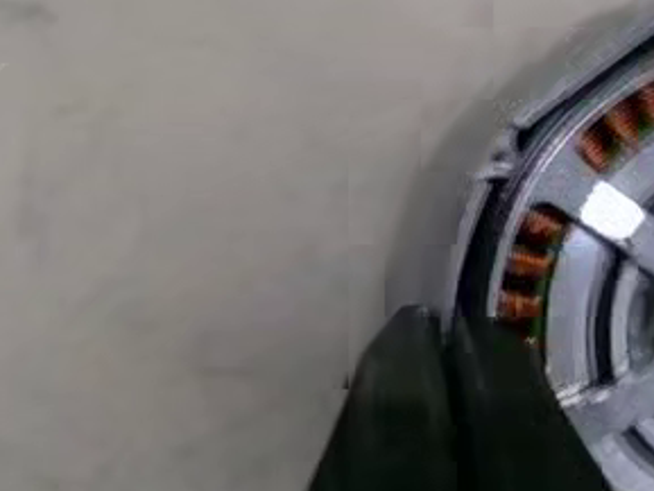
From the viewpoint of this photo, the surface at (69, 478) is 4.2in away.
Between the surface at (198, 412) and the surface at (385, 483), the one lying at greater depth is the surface at (198, 412).
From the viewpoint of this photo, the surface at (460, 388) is 3.3in away.
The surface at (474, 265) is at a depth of 4.2in.
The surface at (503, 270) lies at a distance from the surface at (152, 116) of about 1.8in.
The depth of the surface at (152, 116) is 4.3in.
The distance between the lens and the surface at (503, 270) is 4.2in.
